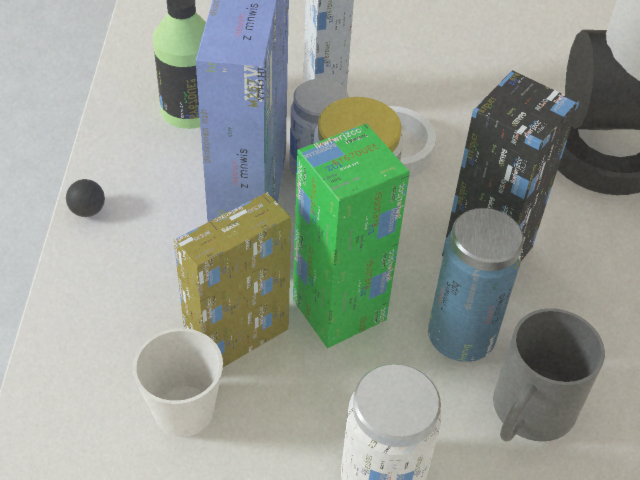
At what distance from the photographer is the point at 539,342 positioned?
35.08 inches

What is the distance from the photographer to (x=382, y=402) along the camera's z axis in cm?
74.9

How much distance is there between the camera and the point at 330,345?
932mm

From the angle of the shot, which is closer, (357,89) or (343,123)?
(343,123)

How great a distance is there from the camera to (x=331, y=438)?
872 millimetres

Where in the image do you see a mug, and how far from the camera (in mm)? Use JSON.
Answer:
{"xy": [552, 357], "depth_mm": 904}

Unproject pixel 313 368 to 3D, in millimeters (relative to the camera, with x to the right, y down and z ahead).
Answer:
(-6, 121, 919)

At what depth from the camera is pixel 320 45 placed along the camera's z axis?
1.05m

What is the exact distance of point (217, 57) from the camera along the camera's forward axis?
2.550 feet

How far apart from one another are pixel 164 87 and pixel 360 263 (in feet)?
1.19

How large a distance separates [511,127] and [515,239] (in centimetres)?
9.8

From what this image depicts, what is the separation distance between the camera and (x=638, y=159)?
1068mm

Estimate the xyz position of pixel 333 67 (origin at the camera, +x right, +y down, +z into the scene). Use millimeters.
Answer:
(15, -190, 1078)

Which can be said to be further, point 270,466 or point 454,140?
point 454,140

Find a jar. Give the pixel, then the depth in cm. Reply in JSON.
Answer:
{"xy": [475, 283], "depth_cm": 83.3}

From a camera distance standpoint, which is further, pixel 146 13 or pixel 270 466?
pixel 146 13

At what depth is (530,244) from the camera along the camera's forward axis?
3.307ft

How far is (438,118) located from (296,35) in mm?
224

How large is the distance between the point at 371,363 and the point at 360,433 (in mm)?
178
